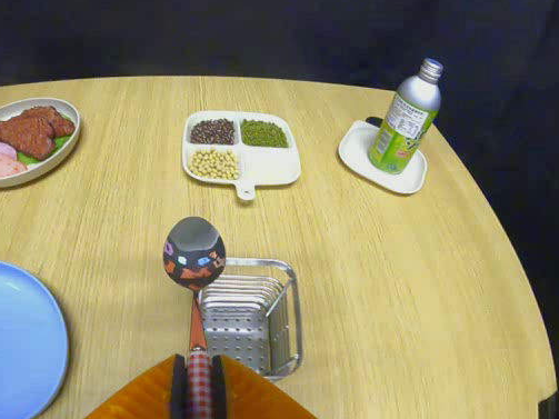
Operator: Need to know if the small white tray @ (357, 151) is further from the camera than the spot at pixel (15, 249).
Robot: yes
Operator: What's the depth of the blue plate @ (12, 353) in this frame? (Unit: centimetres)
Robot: Looks like 23.6 centimetres.
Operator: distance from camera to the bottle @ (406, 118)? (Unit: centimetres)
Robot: It's roughly 40.7 centimetres from the lens.
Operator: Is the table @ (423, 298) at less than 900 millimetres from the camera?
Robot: yes
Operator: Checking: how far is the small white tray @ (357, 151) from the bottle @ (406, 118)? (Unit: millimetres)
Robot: 115 millimetres or so.
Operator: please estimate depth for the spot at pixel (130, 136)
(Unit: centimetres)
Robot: 46.8 centimetres from the camera.
